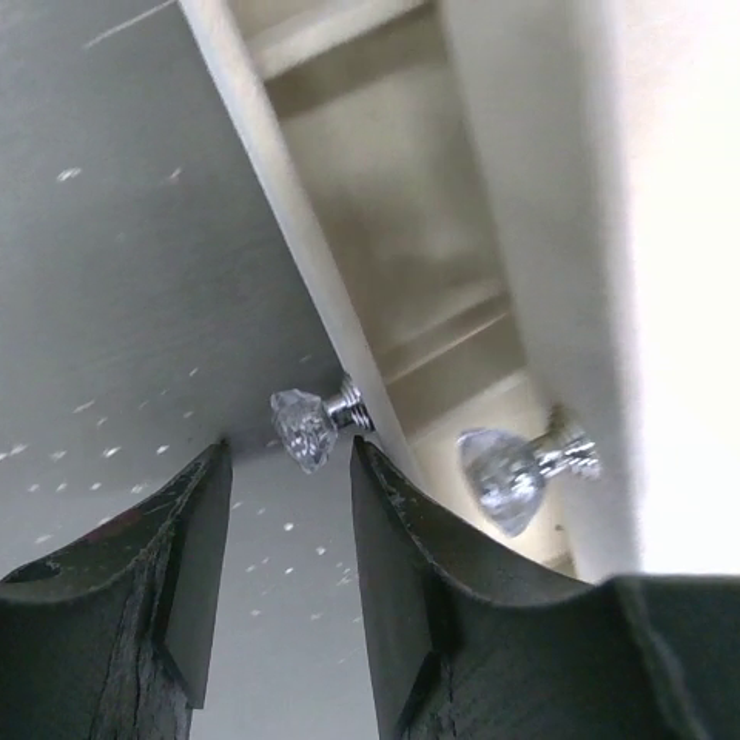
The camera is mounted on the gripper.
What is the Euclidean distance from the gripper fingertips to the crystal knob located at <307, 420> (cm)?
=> 1.3 centimeters
